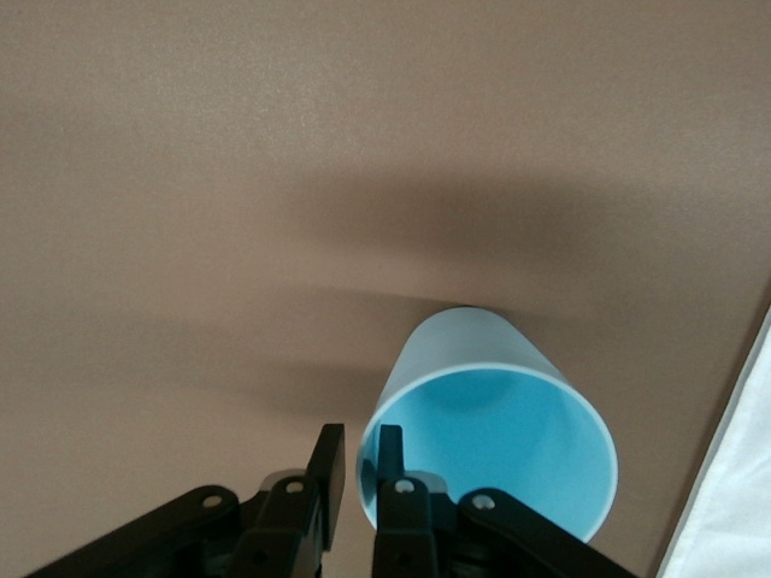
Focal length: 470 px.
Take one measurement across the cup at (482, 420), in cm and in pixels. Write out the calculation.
True size ≈ 6.8 cm
Endpoints: (374, 412), (608, 430)
Apparent size = √((608 − 374)² + (430 − 412)²) = 235 px
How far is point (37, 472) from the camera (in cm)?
23.7
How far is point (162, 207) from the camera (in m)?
0.20
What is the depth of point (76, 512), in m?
0.24
